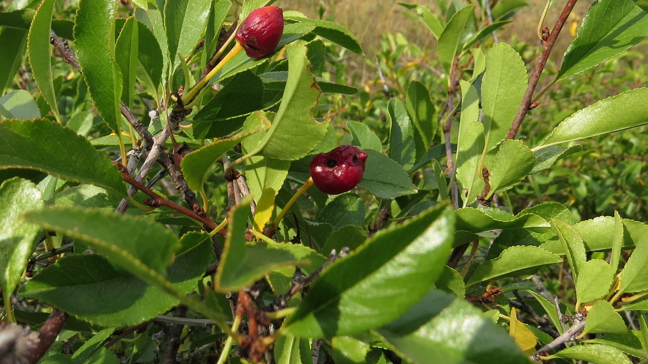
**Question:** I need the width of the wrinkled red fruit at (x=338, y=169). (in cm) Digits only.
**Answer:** 1.1

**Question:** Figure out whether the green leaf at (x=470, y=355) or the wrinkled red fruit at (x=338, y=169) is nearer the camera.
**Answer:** green leaf

